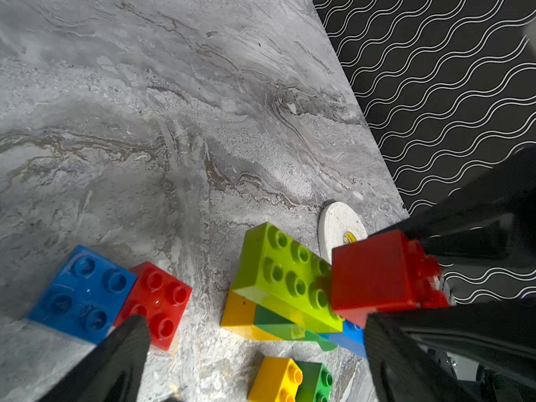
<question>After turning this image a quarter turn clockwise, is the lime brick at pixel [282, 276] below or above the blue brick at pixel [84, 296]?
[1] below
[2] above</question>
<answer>1</answer>
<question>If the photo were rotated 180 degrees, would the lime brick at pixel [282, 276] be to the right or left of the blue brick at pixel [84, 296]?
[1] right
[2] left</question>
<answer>2</answer>
